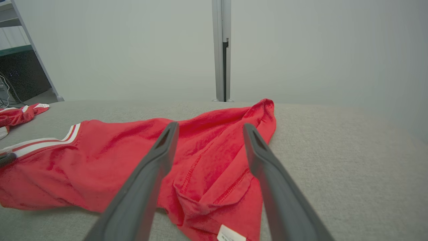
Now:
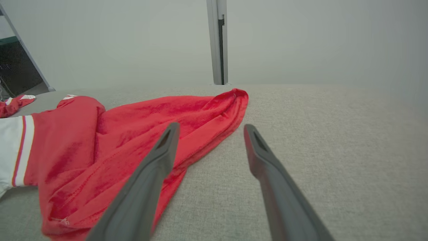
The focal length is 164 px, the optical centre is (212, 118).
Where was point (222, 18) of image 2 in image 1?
[226, 41]
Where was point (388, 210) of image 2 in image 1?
[370, 218]
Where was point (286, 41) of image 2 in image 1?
[284, 63]
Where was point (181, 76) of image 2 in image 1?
[186, 91]
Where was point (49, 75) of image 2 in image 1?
[60, 85]
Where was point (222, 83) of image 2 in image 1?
[225, 99]
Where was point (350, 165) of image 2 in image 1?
[339, 179]
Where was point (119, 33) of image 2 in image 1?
[130, 50]
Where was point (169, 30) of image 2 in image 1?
[178, 50]
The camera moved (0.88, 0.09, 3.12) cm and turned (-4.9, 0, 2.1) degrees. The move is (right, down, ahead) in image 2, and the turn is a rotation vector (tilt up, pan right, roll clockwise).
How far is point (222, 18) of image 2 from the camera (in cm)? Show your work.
In image 1: (226, 41)
Lens distortion: small
Without the rotation = (226, 41) rotated by (4.9, 0, -2.1) degrees = (223, 23)
Parallax in y = 23 − 18 = 5 px, too small to triangulate
Estimated depth ≈ 56.7 cm
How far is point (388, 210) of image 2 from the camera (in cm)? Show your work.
In image 1: (370, 218)
Lens distortion: too large to triangulate
Estimated depth ≈ 14.3 cm
